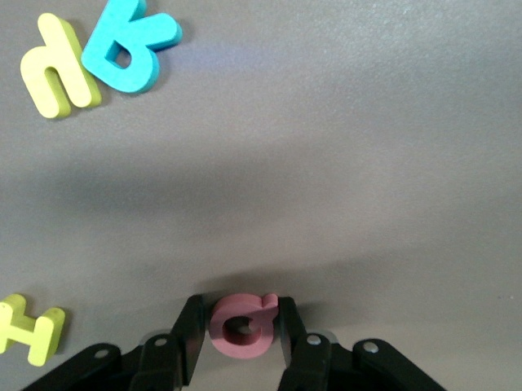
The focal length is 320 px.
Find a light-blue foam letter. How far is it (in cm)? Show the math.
Position in the image: (122, 28)
Endpoints: (106, 83), (147, 16)
Span in the image = √((147 - 106)² + (83 - 16)²) = 79 px
Real span ≈ 2.9 cm
Depth = focal length × real span / span in the image = 320 × 2.9 / 79 = 11.7 cm
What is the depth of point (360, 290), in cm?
15.0
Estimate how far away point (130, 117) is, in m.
0.131
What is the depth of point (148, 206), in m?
0.142
